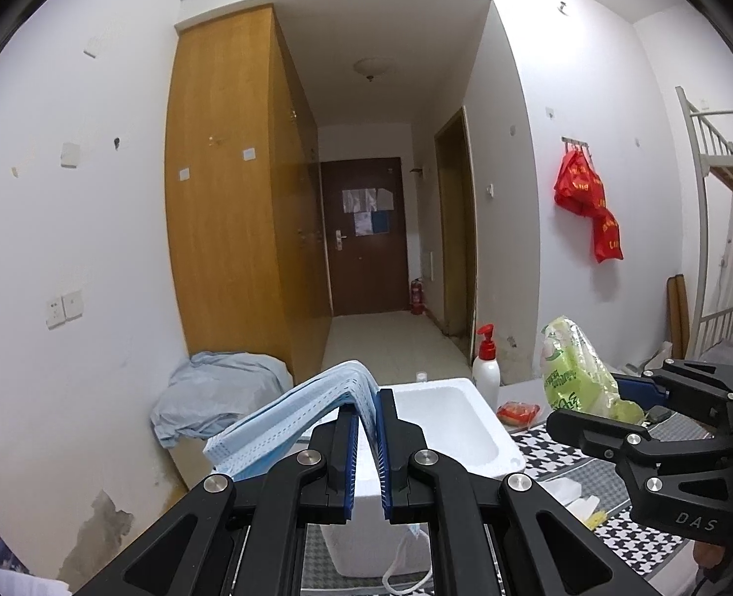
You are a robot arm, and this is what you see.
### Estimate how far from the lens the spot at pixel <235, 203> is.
Approximately 1.29 metres.

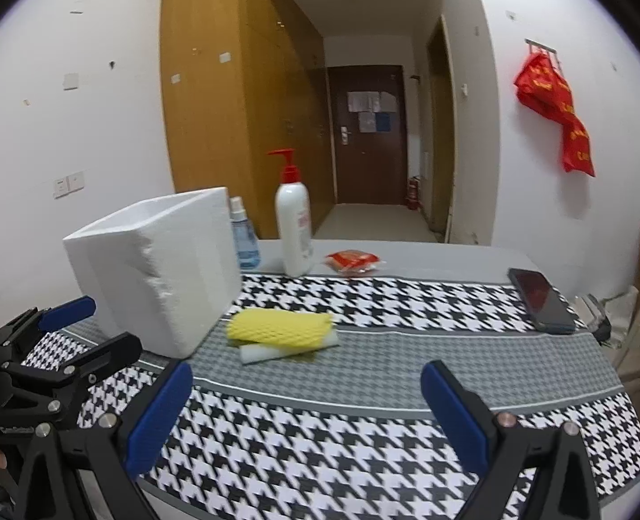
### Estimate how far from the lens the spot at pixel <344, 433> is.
Approximately 0.19 metres.

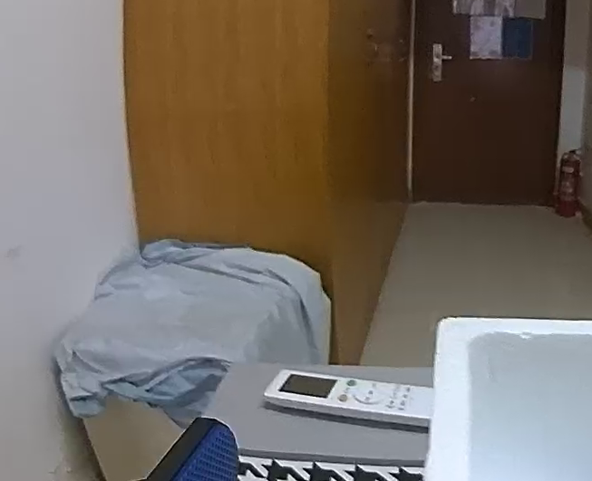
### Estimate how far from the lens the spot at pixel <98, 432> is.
Approximately 1.22 metres.

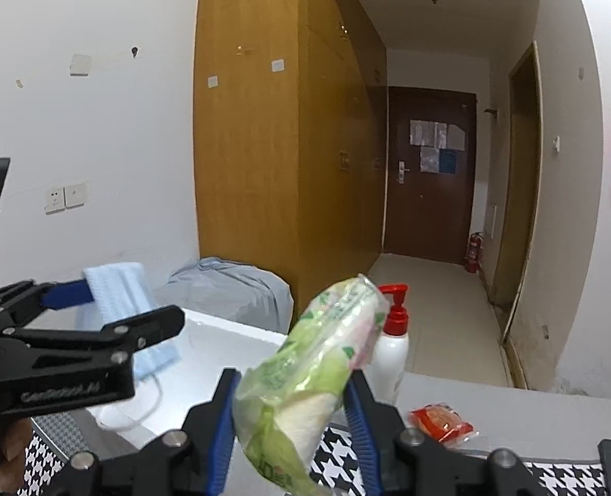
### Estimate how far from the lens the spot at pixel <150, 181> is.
Approximately 1.31 metres.

